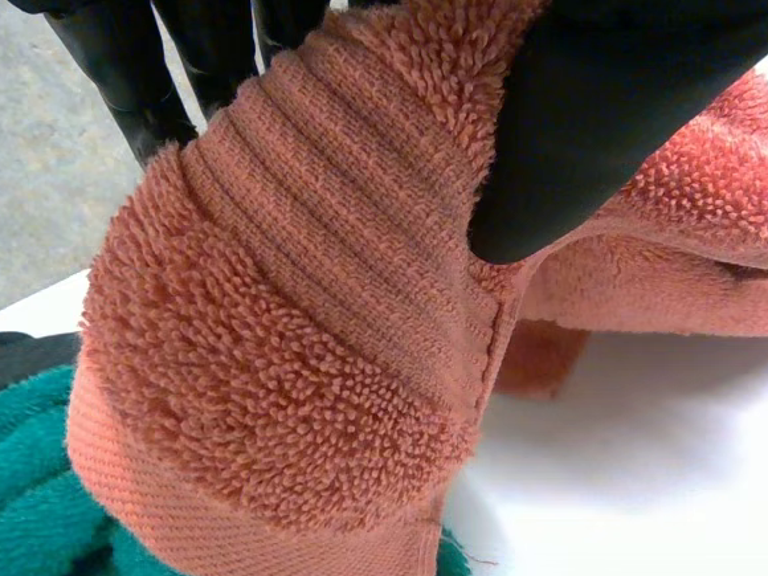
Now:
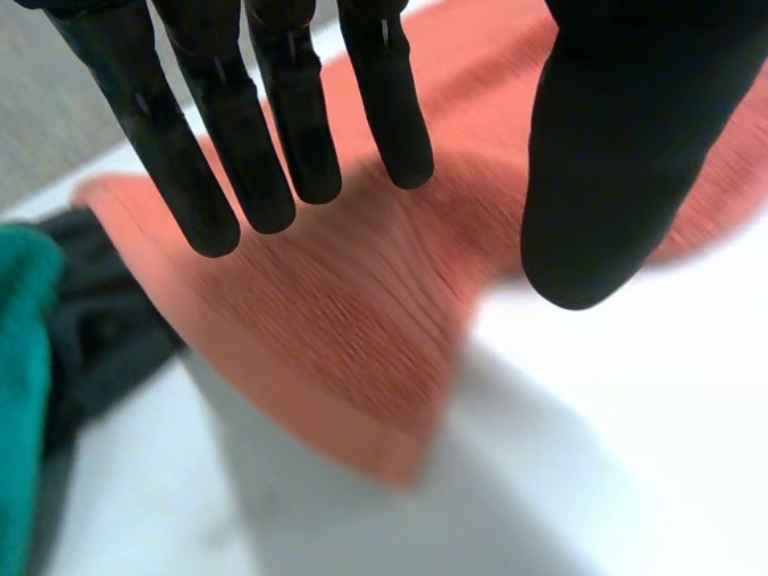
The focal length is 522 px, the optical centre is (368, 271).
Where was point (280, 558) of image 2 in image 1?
out of view
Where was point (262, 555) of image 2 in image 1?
out of view
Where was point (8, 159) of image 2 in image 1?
[25, 257]
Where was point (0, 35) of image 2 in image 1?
[33, 155]
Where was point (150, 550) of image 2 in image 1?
out of view
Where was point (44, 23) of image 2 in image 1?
[72, 146]
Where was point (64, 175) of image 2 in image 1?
[72, 272]
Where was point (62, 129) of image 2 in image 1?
[76, 233]
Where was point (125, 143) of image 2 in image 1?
hidden
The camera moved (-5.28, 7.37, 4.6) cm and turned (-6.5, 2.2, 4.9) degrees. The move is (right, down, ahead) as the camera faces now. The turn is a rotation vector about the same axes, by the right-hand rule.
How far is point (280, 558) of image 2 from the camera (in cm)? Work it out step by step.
In image 1: out of view, so can't triangulate
Depth by eye ≈ 15.0 cm
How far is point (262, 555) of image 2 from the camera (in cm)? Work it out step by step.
In image 1: out of view, so can't triangulate
Depth by eye ≈ 15.3 cm
